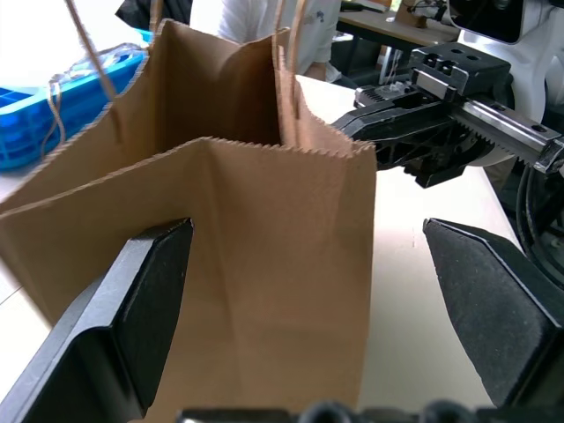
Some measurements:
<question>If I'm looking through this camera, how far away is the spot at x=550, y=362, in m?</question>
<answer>0.061 m.</answer>
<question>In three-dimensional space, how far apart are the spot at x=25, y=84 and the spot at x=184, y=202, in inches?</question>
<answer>15.2 in.</answer>
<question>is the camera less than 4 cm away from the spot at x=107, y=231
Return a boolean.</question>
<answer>False</answer>
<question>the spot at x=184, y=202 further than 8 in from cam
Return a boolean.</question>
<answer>False</answer>
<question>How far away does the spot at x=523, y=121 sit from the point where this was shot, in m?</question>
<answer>0.137 m.</answer>
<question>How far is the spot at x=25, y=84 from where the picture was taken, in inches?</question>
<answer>14.4 in.</answer>
